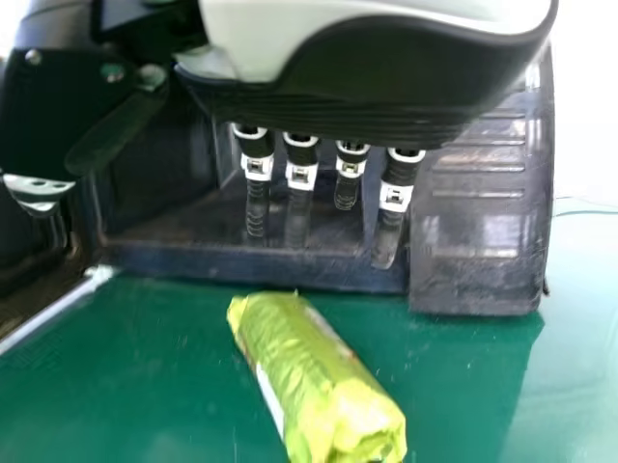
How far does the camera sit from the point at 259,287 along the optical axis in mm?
336

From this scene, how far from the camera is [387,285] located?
316 mm

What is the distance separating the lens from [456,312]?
10.81 inches

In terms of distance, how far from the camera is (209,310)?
0.302 metres

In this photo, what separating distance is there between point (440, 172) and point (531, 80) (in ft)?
0.303

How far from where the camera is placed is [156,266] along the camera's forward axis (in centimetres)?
35.2

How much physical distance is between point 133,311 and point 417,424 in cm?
26.2

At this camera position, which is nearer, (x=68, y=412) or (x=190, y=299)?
(x=68, y=412)

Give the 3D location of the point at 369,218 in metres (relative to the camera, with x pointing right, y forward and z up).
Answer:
(0.028, 0.301, 0.006)

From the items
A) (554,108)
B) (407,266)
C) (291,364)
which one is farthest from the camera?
(407,266)

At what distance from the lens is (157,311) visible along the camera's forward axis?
299mm

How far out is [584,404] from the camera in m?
0.177

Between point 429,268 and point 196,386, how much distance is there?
18.7 cm

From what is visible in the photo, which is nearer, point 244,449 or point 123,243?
point 244,449

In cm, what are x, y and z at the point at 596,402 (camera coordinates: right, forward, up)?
(16.4, 17.6, -11.2)

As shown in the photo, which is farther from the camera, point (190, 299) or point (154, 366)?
point (190, 299)

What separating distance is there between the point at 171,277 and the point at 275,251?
125 millimetres

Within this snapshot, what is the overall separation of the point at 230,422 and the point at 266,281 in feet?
0.523

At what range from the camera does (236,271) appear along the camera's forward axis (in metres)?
0.333

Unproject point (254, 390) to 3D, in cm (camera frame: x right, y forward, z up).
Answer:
(-5.2, 21.3, -10.5)

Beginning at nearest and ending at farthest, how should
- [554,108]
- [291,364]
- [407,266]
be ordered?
[291,364], [554,108], [407,266]

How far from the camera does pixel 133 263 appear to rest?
0.359m

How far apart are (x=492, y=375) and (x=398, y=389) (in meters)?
0.066
